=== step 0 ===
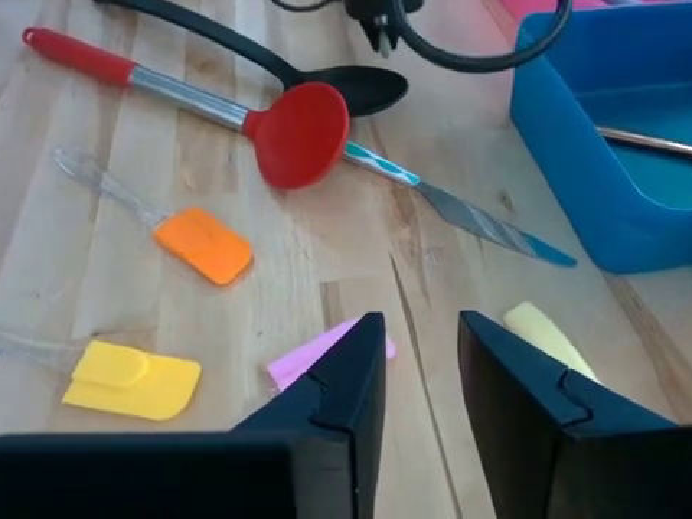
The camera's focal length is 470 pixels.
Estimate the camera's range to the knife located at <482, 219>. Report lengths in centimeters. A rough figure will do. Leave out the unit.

29

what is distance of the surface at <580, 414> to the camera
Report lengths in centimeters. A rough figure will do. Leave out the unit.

6

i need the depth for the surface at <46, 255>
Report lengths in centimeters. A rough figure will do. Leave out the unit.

29

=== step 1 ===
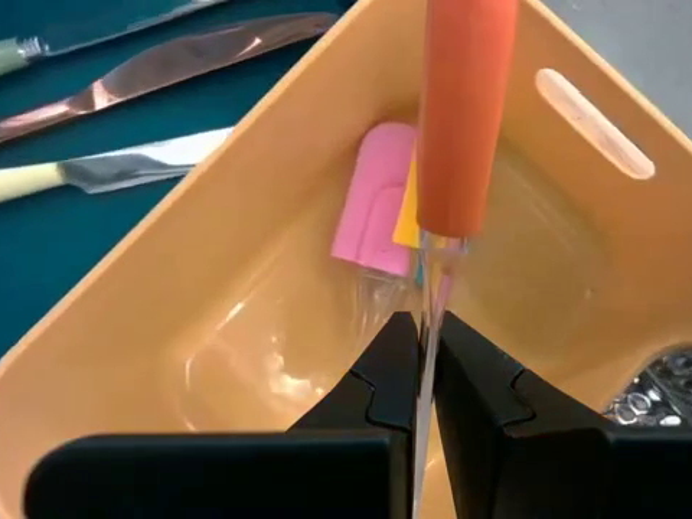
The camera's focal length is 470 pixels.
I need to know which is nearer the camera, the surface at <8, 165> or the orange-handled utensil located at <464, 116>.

orange-handled utensil located at <464, 116>

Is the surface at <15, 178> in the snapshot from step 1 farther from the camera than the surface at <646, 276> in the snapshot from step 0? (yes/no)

No.

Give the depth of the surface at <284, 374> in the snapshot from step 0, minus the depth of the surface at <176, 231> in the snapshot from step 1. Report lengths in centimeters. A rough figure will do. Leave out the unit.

9

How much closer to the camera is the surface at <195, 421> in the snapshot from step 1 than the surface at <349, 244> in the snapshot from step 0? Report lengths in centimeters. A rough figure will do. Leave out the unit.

8

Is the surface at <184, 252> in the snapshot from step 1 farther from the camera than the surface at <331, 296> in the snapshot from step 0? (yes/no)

No.

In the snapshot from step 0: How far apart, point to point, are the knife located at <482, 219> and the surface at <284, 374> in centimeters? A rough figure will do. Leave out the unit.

15

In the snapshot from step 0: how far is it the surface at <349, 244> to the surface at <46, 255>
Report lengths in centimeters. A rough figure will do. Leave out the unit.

18

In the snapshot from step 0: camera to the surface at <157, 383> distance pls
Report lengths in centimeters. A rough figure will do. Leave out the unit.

23

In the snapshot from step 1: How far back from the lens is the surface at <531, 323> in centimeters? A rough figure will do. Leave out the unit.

19

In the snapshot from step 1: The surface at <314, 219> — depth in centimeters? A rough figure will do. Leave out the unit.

20

